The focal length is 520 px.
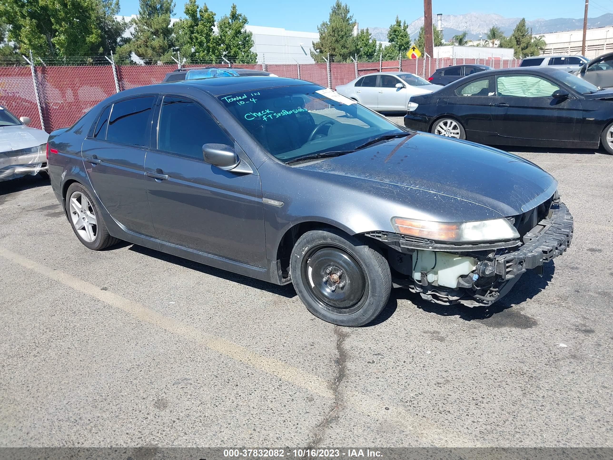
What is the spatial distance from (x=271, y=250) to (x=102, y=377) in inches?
54.2

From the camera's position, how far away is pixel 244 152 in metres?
3.80

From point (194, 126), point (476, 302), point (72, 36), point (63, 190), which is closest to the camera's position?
point (476, 302)

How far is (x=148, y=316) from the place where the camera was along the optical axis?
4000 millimetres

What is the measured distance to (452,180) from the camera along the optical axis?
3432 mm

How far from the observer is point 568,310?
3.63 meters

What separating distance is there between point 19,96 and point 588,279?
48.5ft

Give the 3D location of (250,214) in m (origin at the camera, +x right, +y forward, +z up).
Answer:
(-0.41, 3.77, 0.11)

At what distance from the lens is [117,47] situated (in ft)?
142

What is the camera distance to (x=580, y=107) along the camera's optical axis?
8.19m

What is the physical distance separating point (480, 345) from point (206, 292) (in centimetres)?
223

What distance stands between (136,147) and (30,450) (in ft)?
8.70

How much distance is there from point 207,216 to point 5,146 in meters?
6.30

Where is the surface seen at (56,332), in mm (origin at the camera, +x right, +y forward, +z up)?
(-1848, 3836, -761)

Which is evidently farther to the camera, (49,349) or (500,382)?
(49,349)

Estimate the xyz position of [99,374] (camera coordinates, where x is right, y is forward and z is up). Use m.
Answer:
(-1.29, 3.24, -0.90)

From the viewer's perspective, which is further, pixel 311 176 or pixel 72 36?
pixel 72 36

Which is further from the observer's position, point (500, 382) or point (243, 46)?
point (243, 46)

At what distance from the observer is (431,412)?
2.70 m

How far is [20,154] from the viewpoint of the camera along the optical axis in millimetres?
8680

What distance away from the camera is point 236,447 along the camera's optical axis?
254 cm

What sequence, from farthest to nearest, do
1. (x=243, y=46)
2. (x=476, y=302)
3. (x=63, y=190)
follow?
(x=243, y=46) > (x=63, y=190) > (x=476, y=302)

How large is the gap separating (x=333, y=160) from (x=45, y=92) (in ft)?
45.2
